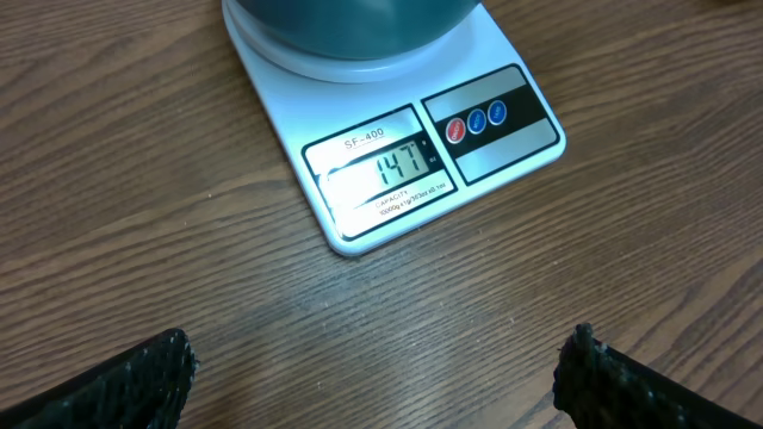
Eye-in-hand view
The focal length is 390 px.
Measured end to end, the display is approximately 2.2 inches.
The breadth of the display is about 0.8 inches.
